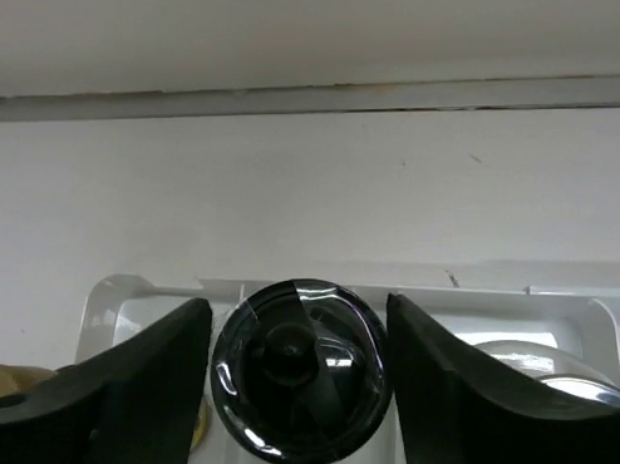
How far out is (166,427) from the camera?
0.10m

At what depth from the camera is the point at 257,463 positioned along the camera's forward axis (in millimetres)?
251

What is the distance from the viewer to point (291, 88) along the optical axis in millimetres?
353

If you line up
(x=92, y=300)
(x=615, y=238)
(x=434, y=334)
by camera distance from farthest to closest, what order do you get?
(x=615, y=238), (x=92, y=300), (x=434, y=334)

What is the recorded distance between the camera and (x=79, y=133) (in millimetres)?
337

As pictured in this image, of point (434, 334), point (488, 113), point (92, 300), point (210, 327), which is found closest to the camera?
point (434, 334)

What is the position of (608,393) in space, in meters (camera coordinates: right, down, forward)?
(0.097, 0.053, 0.158)

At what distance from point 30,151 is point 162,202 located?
4.07 inches

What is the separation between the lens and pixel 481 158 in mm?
311

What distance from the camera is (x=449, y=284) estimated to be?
0.926 feet

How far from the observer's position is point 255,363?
16.0cm

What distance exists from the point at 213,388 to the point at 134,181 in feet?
0.65

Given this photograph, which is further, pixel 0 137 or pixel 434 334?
pixel 0 137

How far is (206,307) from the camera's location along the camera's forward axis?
0.462 feet

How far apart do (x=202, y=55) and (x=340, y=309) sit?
0.23m

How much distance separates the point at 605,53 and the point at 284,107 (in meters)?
0.22

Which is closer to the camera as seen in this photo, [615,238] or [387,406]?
[387,406]

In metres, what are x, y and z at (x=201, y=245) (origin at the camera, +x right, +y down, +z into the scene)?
(-0.065, 0.008, 0.301)

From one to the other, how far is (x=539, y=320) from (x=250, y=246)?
0.17 m

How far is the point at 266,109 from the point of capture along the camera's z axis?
344 mm

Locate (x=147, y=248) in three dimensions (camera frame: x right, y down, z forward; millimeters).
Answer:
(-99, 10, 303)

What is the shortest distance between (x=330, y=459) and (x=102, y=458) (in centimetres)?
9.2

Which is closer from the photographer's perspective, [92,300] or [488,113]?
[92,300]
